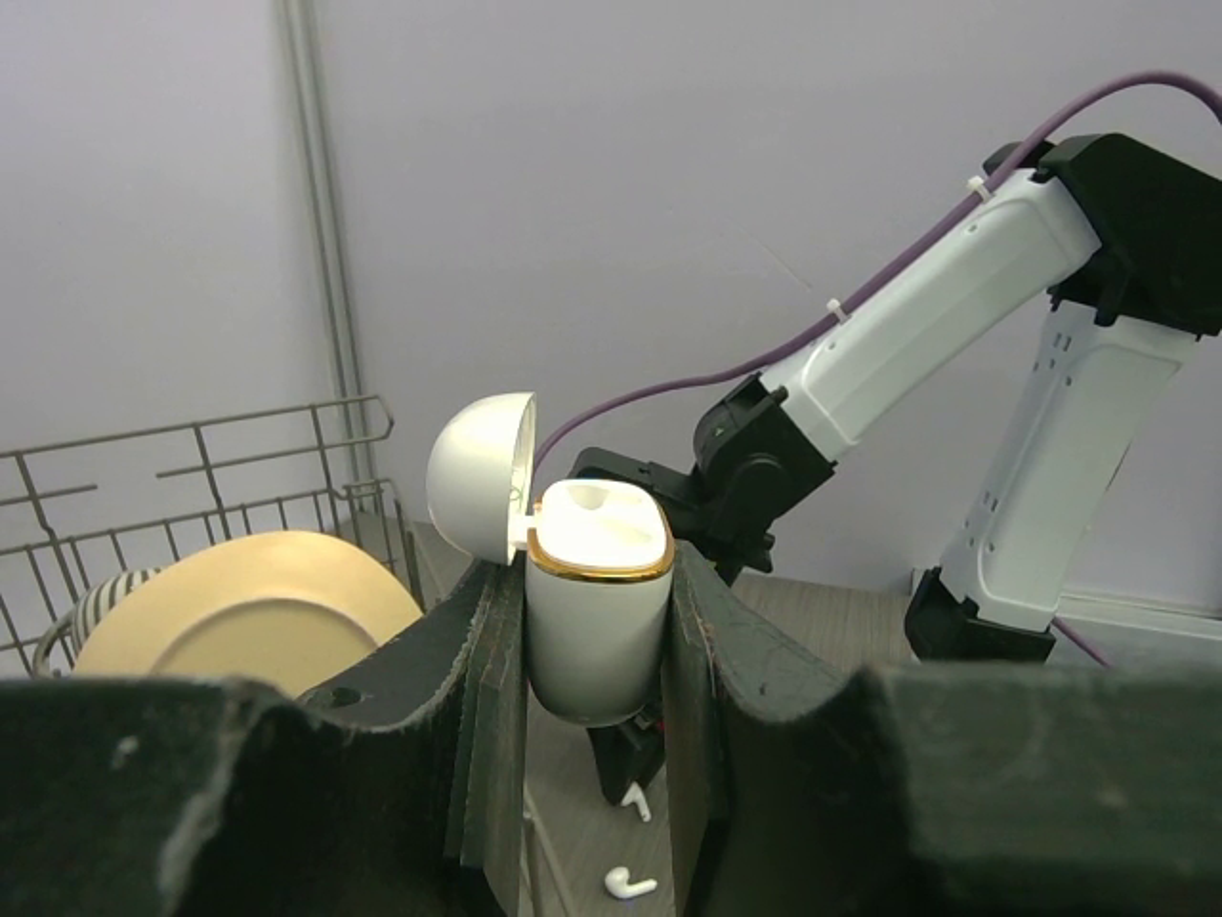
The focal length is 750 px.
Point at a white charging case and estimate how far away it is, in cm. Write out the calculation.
Location: (596, 539)
Opposite edges: (479, 402), (650, 689)
Size in the image = √((650 − 479)² + (689 − 402)²) = 334 px
Physical size ≈ 5.1 cm
Depth = focal length × physical size / size in the image = 750 × 5.1 / 334 = 11.5 cm
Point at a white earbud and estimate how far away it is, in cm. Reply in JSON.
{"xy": [617, 883], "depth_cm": 45.5}
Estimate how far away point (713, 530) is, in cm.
40.9
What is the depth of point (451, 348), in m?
0.923
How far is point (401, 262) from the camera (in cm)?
90.9
